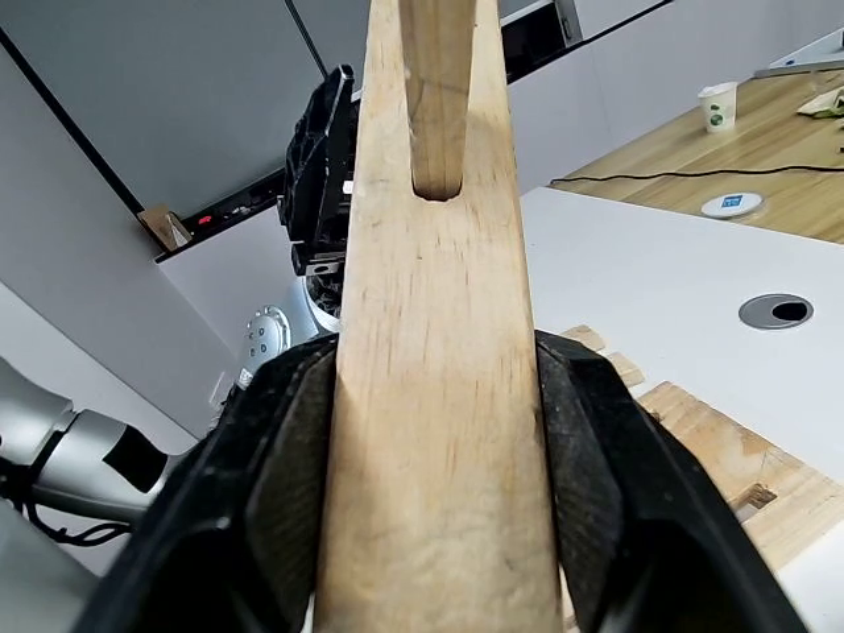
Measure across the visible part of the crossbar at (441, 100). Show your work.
Physical span ~ 1.2 cm
Edge pixels: (406, 100), (467, 100)
Span in pixels = 467 - 406 = 61 px
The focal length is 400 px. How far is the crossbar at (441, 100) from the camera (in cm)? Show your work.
Distance from the camera = focal length * physical span / span in pixels = 400 * 1.2 / 61 = 7.9 cm
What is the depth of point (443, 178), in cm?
9.2
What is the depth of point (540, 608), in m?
0.065
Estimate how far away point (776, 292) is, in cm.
42.4
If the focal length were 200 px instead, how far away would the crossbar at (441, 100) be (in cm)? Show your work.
Distance from the camera = focal length * physical span / span in pixels = 200 * 1.2 / 61 = 3.9 cm
